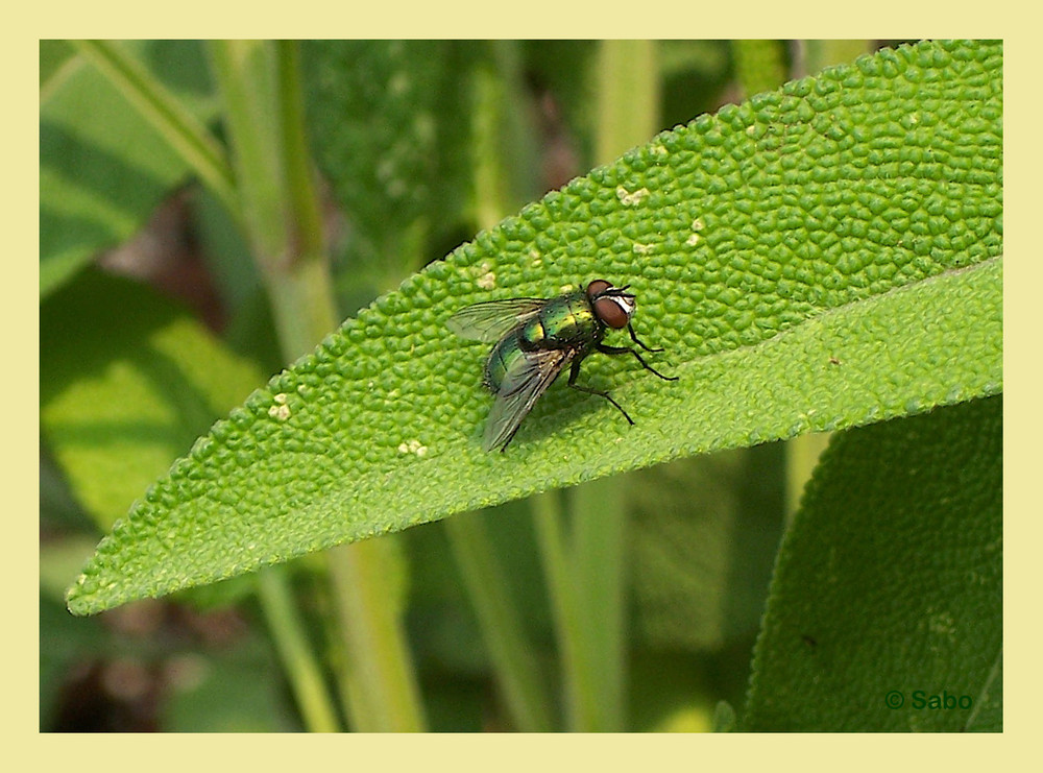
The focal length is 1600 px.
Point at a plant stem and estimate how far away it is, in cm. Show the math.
Location: (305, 328)
Endpoints: (247, 41), (393, 729)
Size in pixels = √((393 − 247)² + (729 − 41)²) = 703 px
Actual size ≈ 4.5 cm
Depth = focal length × actual size ÷ size in pixels = 1600 × 4.5 ÷ 703 = 10.2 cm
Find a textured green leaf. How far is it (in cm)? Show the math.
Location: (720, 281)
Endpoints: (69, 600), (1001, 155)
Size in pixels = √((1001 − 69)² + (600 − 155)²) = 1033 px
Actual size ≈ 5.0 cm
Depth = focal length × actual size ÷ size in pixels = 1600 × 5.0 ÷ 1033 = 7.7 cm
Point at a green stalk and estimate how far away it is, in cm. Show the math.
Location: (603, 500)
Endpoints: (582, 729), (624, 41)
Size in pixels = √((624 − 582)² + (729 − 41)²) = 689 px
Actual size ≈ 4.7 cm
Depth = focal length × actual size ÷ size in pixels = 1600 × 4.7 ÷ 689 = 10.9 cm
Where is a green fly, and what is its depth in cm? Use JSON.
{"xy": [544, 346], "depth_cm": 8.8}
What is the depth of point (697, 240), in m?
0.079
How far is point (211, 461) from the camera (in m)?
0.076
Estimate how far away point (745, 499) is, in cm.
11.9
